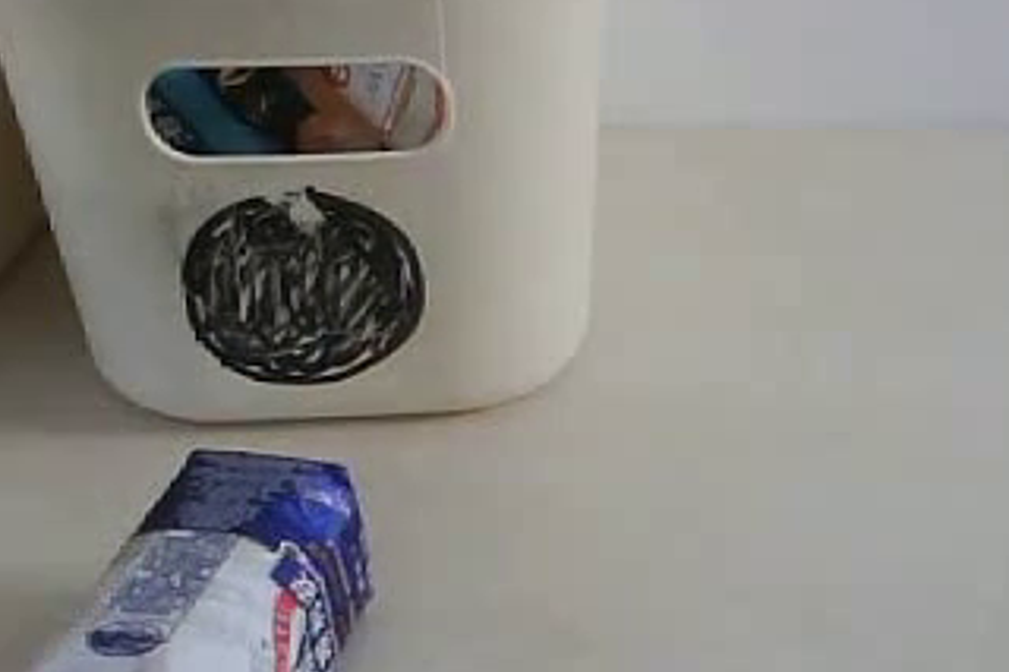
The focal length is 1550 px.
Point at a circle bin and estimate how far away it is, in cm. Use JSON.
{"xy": [477, 219], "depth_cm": 44.1}
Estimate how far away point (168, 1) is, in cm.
38.9
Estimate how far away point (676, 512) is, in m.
0.45
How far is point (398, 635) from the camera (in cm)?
40.2
